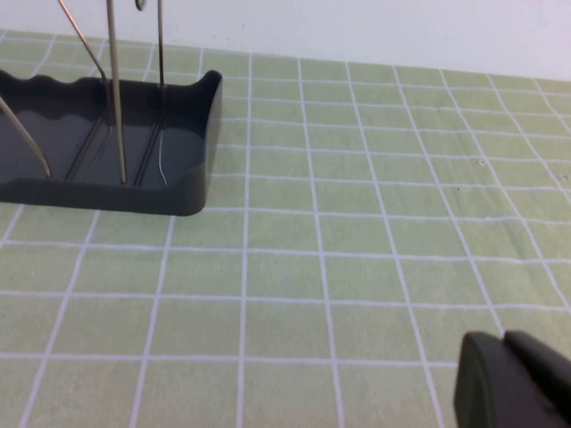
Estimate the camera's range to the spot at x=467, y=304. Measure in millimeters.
Around 338mm
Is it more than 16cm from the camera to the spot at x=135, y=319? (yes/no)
Yes
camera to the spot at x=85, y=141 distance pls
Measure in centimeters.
Around 42.0cm
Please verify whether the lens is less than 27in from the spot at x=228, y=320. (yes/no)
Yes
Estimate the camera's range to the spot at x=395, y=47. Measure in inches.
Around 22.2in
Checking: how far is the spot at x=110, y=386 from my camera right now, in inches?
Around 10.6in
